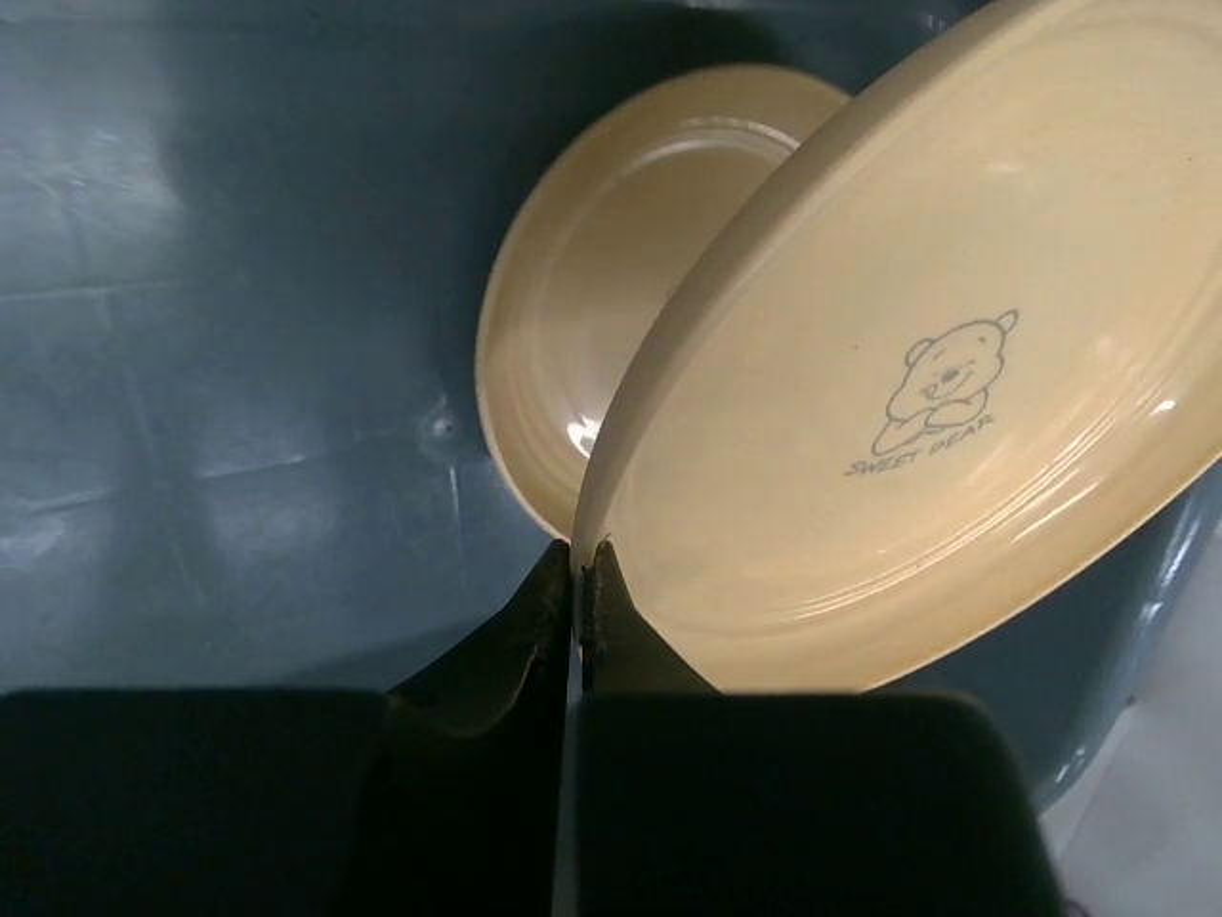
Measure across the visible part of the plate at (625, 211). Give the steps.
Actual span ≈ 16.0 cm
Edge pixels: (493, 453), (739, 66)
Span in pixels = sqrt((739 - 493)^2 + (453 - 66)^2) = 459 px
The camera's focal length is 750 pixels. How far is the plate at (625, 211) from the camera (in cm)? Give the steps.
Distance = focal length * actual span / span in pixels = 750 * 16.0 / 459 = 26.1 cm
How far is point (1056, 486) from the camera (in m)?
0.213
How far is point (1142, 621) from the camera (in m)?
0.296
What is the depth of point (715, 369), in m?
0.138
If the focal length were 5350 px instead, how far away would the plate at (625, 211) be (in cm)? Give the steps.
Distance = focal length * actual span / span in pixels = 5350 * 16.0 / 459 = 186.5 cm
